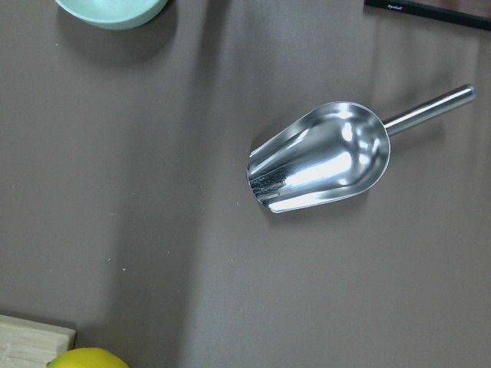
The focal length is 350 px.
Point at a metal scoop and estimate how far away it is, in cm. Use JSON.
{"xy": [331, 155], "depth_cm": 37.2}
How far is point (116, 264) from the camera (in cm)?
39.0
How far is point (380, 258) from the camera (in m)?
0.40
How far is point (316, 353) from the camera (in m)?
0.39
